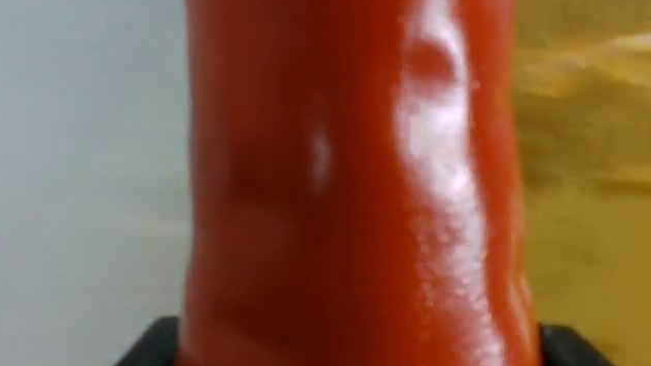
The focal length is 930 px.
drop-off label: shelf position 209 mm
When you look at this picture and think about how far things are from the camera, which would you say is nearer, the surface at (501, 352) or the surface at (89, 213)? The surface at (501, 352).
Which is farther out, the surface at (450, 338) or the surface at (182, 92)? The surface at (182, 92).
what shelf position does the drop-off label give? 209 mm
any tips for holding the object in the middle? grip gently but firmly, it may be slippery
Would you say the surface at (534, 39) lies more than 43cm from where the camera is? No.
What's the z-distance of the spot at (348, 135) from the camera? 8.4cm.
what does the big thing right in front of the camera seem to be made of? it might be smooth plastic, but it's too blurry to be sure.
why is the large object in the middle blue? it's not blue, it's red
